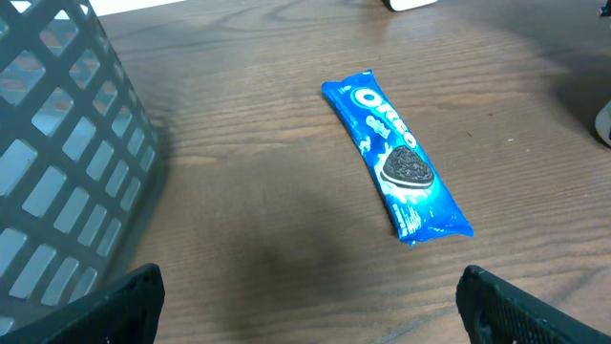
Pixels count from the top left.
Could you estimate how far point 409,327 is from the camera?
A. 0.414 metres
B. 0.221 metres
B
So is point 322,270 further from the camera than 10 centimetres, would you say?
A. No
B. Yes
B
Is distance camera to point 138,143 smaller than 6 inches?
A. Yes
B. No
B
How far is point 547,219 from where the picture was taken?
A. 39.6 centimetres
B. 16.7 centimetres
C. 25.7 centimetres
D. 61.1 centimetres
C
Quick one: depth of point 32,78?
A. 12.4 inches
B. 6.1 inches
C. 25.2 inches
B
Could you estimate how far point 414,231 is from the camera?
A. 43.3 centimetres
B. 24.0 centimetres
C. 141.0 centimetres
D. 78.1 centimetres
B
